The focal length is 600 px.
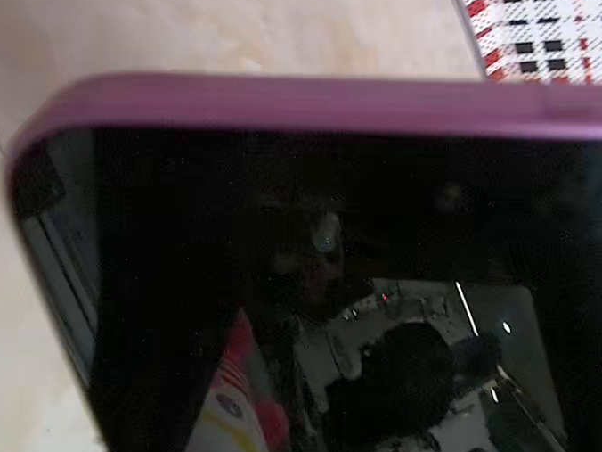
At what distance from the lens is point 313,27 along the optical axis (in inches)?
14.23

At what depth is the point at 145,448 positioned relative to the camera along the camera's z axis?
90 millimetres

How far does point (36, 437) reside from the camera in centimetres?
24.1

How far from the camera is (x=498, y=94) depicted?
53 millimetres

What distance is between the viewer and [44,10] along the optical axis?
22.0 centimetres

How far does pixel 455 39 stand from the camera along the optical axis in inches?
22.30
